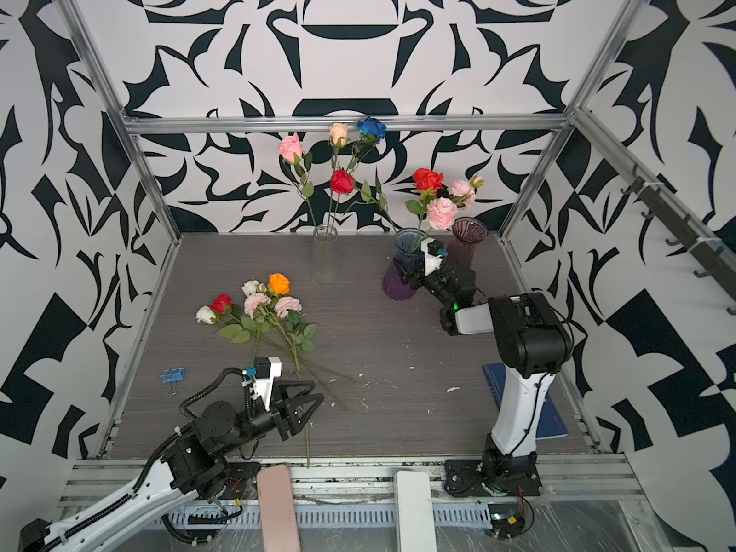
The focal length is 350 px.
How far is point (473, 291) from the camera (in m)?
0.792
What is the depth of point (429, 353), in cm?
95.3
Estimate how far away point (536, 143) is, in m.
1.029
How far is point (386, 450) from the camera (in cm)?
79.8
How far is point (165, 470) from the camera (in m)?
0.581
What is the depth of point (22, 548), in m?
0.509
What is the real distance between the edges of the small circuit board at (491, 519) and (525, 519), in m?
0.067
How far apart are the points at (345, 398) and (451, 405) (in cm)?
26.4
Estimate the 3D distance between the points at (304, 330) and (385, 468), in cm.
38.4
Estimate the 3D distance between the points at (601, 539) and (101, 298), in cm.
122.2
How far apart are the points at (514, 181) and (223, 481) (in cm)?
116.2
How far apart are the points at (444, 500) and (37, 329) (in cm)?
89.2
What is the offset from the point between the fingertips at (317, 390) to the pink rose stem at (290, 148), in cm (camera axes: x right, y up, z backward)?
-6.5, 51.7, -9.5
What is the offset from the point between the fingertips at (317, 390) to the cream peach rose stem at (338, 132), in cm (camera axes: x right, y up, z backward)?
4.8, 58.6, -17.3
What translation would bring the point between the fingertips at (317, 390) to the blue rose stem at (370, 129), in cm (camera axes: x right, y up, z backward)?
12.9, 59.0, -16.7
